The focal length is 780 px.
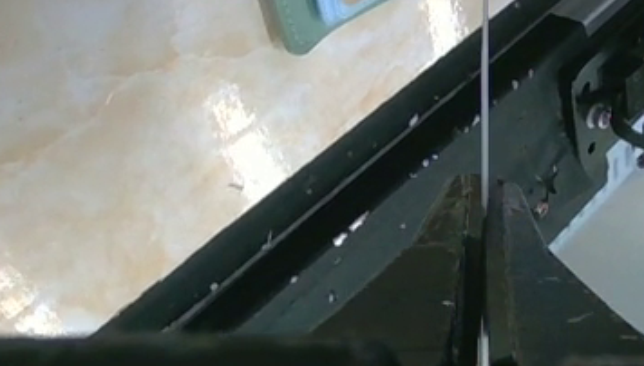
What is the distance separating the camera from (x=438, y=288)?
0.306 ft

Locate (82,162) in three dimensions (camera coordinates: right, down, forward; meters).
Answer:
(-0.061, -0.006, 0.220)

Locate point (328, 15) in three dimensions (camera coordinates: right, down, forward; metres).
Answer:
(0.002, -0.050, 0.236)

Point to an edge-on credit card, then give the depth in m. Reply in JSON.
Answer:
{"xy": [485, 66], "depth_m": 0.305}

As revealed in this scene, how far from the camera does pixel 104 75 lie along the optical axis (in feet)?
0.693

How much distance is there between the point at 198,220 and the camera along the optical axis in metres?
0.255

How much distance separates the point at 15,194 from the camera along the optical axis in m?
0.213

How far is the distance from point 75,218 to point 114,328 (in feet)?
0.143

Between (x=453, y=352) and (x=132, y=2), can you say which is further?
(x=132, y=2)

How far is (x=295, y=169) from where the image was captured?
27.1 cm

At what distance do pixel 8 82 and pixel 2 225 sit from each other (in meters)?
0.038

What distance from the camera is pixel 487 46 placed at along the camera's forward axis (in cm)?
31.4

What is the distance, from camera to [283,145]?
26.1 centimetres

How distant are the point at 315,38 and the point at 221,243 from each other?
0.074m

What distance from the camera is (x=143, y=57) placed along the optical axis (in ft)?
0.707

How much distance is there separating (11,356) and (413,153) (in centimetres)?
27.6

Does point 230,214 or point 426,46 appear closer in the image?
point 230,214
